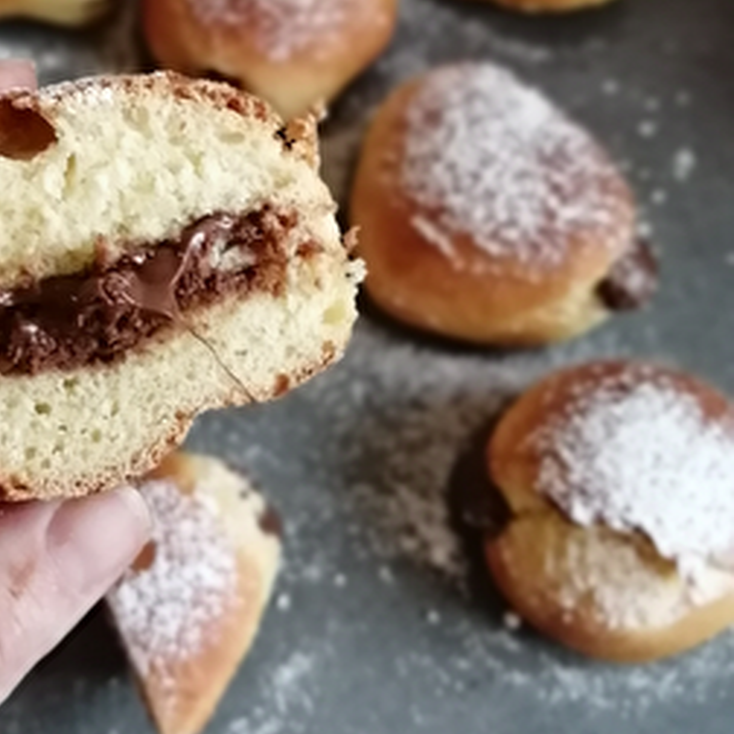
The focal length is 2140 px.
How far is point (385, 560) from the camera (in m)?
0.42
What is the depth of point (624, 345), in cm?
43.8
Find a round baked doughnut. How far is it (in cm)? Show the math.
Pixel: (493, 214)
Edge pixels: (371, 123), (633, 307)
Size in pixels = √((633 − 371)² + (307 − 123)²) = 320 px
Real size ≈ 6.3 cm
Distance = focal length × real size ÷ size in pixels = 2140 × 6.3 ÷ 320 = 42.1 cm
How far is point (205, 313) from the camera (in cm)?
32.2
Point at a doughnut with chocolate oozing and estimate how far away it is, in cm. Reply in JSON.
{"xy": [68, 283], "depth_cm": 32.2}
